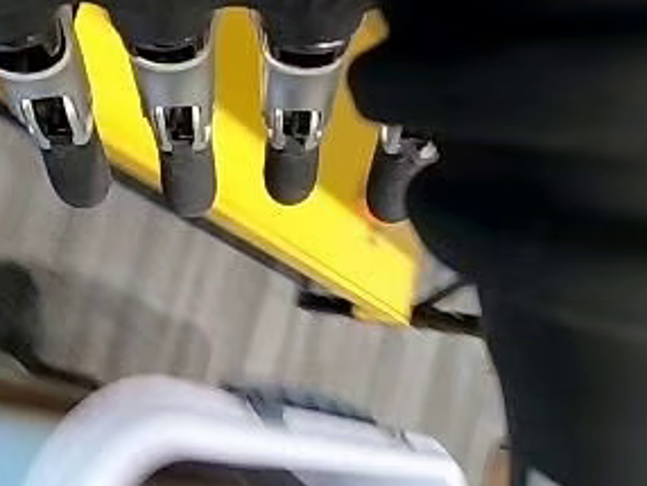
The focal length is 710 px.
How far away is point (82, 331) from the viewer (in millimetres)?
635

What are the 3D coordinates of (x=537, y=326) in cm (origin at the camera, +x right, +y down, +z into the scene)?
(1.9, 0.8, 6.6)

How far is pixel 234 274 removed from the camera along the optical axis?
2.647 ft

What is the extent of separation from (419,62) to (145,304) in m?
0.666

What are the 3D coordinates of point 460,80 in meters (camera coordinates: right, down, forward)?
(0.011, -0.013, 0.061)

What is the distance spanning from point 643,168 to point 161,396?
20.4 centimetres

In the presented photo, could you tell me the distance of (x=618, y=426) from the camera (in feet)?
0.215

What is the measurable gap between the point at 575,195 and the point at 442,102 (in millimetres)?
13

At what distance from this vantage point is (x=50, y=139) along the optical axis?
14.5 centimetres

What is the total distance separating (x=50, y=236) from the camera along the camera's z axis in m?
0.603

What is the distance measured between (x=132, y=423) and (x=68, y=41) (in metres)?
0.140

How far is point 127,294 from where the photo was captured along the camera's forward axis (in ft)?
2.225

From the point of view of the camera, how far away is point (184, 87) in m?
0.148

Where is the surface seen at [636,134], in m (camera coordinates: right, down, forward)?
(0.022, -0.007, 0.056)

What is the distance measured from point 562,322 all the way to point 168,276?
27.03 inches

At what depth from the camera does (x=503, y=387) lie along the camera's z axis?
76 millimetres

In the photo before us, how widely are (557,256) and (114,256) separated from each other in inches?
25.21

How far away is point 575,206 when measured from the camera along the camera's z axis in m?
0.060
